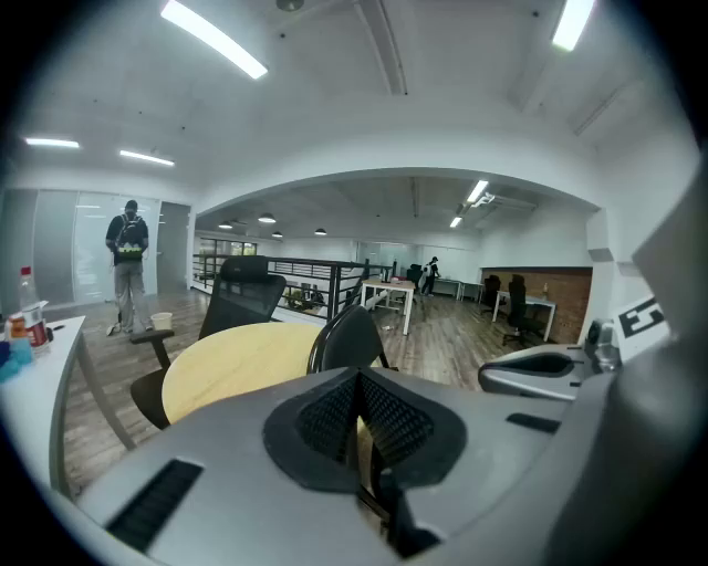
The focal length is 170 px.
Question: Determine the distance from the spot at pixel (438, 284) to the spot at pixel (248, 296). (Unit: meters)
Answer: 7.089 m.

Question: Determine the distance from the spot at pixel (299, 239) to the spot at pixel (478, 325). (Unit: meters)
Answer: 6.972 m.

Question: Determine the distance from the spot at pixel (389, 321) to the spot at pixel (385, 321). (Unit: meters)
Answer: 0.098 m.

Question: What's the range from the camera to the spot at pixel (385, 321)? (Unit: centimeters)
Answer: 324.0 cm.

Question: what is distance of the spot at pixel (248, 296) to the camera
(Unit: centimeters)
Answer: 93.9 cm.

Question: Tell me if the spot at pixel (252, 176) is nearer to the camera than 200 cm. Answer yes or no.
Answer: No.

